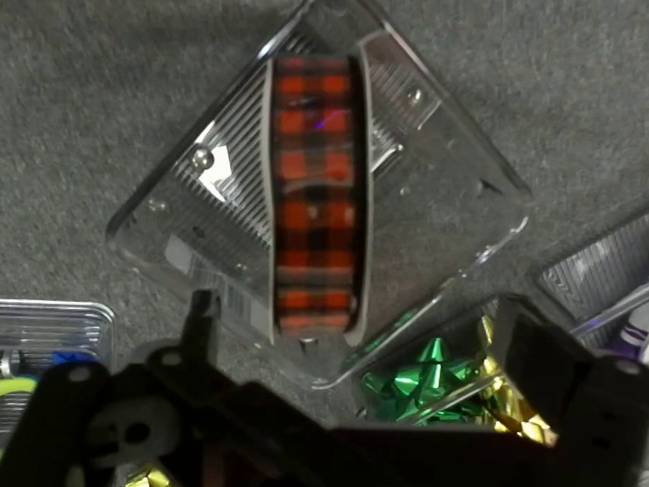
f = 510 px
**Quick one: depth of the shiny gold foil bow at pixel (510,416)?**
About 25.0 cm

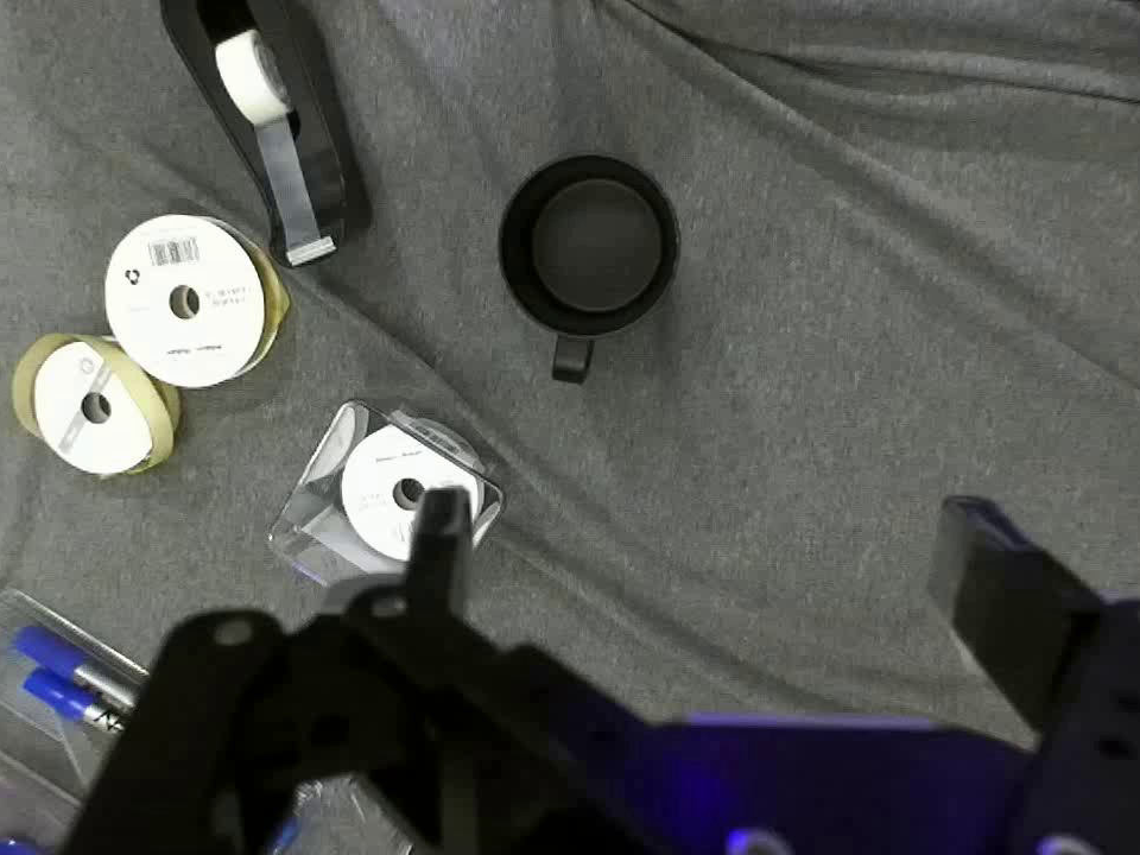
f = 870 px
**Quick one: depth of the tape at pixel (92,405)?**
About 53.6 cm

